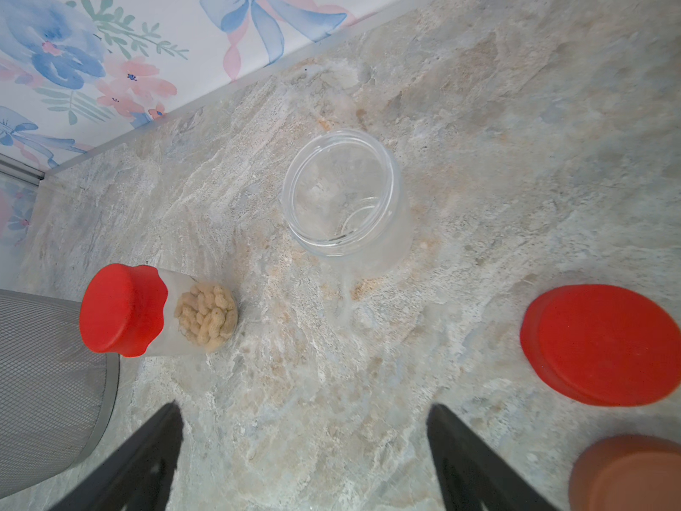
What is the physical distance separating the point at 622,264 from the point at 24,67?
2.440ft

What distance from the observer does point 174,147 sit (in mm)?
426

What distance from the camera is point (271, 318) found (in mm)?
298

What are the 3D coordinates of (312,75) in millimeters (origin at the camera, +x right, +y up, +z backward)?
(-37, 212, -359)

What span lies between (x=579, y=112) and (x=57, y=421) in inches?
22.88

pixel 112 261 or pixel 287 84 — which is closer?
pixel 287 84

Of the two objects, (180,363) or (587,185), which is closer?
(587,185)

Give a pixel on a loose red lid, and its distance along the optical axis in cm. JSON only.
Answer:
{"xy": [605, 345], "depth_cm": 18.8}

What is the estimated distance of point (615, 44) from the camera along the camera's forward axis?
25.3cm

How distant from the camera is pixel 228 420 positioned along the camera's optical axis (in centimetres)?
28.7

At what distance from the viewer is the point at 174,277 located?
238 millimetres

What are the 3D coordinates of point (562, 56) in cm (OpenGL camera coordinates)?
(18.3, 15.6, -26.4)

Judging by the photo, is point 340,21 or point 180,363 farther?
point 340,21

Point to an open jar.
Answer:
(346, 199)

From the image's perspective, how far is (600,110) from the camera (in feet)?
0.805

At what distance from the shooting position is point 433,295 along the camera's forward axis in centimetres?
25.2

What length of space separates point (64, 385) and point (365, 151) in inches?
15.98

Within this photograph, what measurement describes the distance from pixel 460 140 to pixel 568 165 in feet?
0.266

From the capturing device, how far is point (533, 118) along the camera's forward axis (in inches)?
10.22
